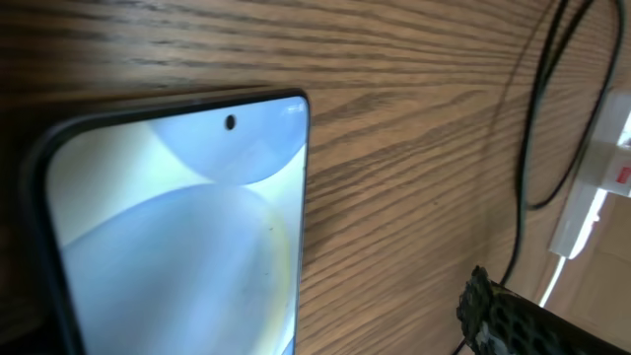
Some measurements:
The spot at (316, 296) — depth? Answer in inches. About 5.8 in.
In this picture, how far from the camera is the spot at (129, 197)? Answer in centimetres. About 7.0 cm.
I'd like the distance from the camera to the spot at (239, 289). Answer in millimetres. About 101 mm.
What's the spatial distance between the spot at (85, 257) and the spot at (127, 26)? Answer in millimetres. About 52 mm.
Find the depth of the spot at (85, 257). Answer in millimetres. About 67 mm.
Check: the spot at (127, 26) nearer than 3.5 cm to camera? No.
